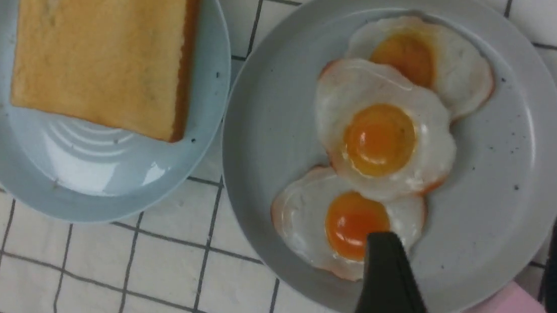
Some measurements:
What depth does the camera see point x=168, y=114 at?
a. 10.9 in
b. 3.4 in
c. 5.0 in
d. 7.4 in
a
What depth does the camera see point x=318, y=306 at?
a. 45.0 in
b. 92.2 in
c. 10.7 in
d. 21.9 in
c
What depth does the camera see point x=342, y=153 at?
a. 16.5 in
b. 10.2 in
b
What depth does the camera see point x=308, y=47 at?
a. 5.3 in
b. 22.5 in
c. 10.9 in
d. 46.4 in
c
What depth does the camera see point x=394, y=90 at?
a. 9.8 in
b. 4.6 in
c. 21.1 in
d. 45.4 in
a
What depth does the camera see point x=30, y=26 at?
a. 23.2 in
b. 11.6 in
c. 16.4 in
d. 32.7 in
b
